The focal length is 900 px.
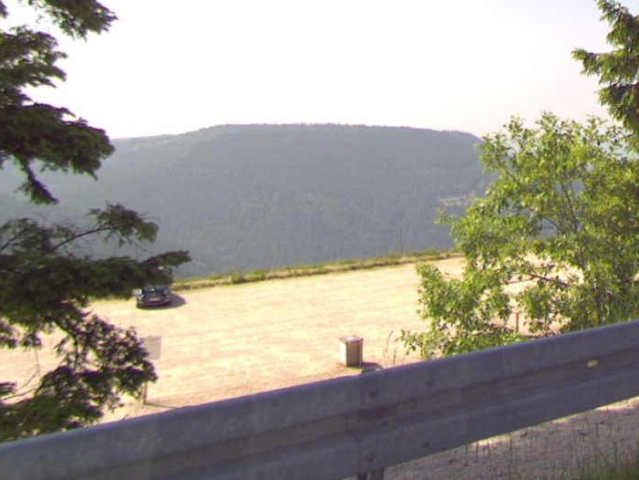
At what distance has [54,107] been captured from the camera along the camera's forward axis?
672cm

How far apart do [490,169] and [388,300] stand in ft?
121

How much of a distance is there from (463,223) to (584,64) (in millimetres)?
4598

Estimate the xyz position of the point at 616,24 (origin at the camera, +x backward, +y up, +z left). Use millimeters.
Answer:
(-11117, 2656, -3850)

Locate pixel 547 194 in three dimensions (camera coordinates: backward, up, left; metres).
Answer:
(-7.66, 0.36, -1.98)

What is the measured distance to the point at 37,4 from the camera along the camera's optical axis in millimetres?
6236

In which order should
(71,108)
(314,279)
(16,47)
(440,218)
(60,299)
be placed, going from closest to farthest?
1. (71,108)
2. (16,47)
3. (440,218)
4. (60,299)
5. (314,279)

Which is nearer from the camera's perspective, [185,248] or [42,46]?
[185,248]

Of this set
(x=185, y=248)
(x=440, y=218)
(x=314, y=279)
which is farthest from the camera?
(x=314, y=279)

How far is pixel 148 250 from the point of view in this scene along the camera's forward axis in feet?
23.8

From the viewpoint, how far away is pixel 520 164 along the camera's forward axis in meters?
8.23

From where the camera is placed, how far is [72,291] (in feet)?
159

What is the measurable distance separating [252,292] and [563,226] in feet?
131

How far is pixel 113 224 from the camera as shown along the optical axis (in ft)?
23.4

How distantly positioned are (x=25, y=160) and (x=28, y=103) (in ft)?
3.67

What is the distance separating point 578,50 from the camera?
12.5m

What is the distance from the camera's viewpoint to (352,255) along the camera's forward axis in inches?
2126

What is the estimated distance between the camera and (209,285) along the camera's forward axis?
4985 centimetres

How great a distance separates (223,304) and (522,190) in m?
37.6

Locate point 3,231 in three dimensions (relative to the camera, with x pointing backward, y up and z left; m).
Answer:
(-7.78, 0.10, 2.47)

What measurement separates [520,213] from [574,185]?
2.91 feet

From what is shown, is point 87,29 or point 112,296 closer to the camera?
point 87,29

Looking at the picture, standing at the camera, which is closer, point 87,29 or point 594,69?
point 87,29
